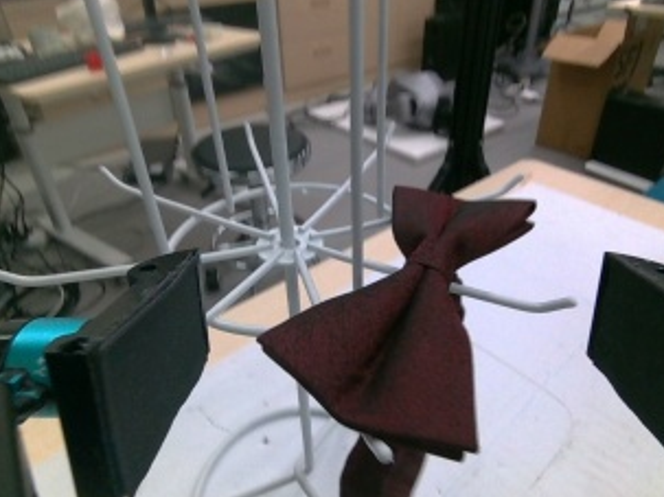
Quick check: how far is the spot at pixel x=656, y=14 from the spot at pixel x=481, y=139, in meters?
Answer: around 0.83m
What depth would a depth sensor at the camera report for the spot at pixel x=443, y=14, in meters?
Answer: around 3.20m
Tell which is farther away: the spot at pixel x=31, y=60 or the spot at pixel x=290, y=436.
Answer: the spot at pixel x=31, y=60
What's the distance from my viewpoint to the spot at pixel x=656, y=14, in meters?
Answer: around 1.63m
